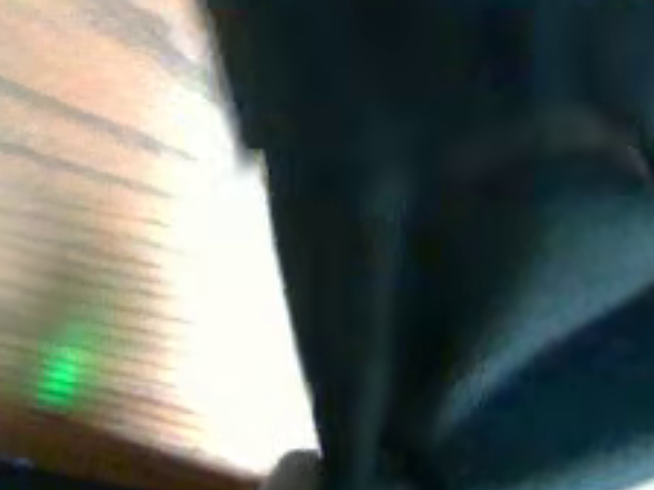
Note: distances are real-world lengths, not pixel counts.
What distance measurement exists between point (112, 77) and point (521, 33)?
0.096 meters

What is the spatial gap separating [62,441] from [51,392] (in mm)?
21

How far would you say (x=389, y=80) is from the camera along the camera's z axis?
202mm

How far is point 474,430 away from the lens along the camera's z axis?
0.809 feet

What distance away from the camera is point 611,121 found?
0.650 feet

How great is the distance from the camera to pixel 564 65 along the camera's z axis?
193mm

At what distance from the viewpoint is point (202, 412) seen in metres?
0.285

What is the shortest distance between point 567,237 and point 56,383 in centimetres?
16.0

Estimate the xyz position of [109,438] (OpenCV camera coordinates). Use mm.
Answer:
(-67, 59, 300)

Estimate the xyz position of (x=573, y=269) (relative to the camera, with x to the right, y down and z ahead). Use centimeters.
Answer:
(5.7, 0.5, 21.9)

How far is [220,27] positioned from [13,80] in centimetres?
5.7

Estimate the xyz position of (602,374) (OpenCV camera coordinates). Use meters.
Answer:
(0.068, 0.032, 0.235)

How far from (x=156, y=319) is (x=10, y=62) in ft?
0.266

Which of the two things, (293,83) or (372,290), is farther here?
(372,290)

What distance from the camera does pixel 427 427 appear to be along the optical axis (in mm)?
250

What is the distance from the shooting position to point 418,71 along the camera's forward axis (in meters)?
0.200

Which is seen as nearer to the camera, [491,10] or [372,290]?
[491,10]

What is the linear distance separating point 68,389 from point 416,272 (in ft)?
0.403

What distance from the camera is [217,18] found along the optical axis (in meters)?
0.206

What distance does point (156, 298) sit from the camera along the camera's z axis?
0.859ft
